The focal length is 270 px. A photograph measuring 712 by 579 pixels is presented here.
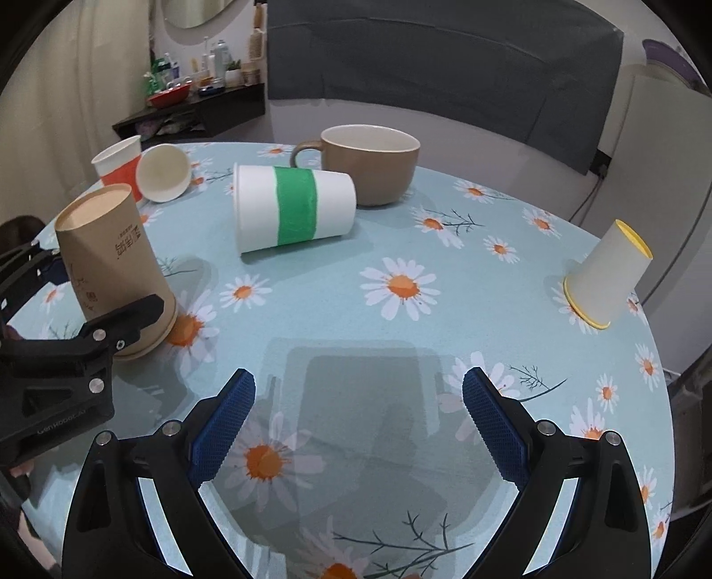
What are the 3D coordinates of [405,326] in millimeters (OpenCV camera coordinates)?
(33, 20, 178)

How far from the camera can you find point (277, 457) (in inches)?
4.64

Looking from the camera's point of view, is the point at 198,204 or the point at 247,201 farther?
the point at 198,204

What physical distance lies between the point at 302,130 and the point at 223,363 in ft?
3.203

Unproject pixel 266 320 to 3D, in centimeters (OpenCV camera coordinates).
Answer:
(-5.7, 1.6, 17.3)

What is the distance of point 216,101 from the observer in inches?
24.17

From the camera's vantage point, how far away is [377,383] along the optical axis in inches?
5.93

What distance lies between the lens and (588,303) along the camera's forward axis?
0.621ft

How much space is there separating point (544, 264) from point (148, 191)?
0.469 metres

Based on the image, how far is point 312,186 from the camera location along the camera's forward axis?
0.184 m

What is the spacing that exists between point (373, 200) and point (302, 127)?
82.7 centimetres

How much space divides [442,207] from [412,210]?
0.137 ft

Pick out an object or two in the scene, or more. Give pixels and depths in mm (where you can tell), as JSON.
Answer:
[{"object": "yellow-rimmed cup", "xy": [607, 278]}, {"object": "brown mug", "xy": [374, 164], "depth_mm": 219}, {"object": "green band", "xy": [293, 206]}]

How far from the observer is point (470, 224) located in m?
0.273

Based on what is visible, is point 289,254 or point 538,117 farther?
point 538,117

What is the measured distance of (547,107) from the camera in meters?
0.517

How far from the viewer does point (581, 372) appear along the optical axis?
15.8cm

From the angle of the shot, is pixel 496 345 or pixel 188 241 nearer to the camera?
pixel 496 345
